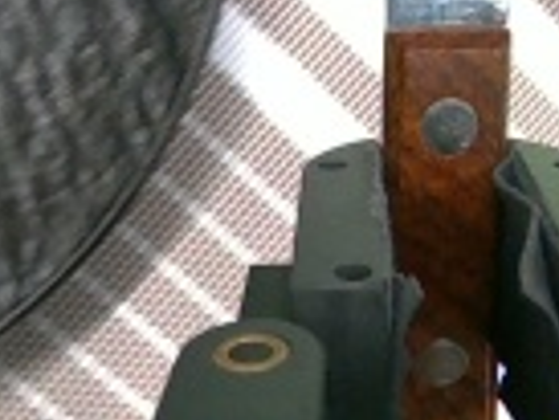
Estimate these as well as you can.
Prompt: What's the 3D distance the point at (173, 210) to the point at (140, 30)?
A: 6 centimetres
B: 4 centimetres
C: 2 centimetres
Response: B

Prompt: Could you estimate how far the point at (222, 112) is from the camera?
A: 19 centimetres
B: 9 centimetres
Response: A

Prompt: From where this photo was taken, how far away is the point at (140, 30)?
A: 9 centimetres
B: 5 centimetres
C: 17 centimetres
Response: C

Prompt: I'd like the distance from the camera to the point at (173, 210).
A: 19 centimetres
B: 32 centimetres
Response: A

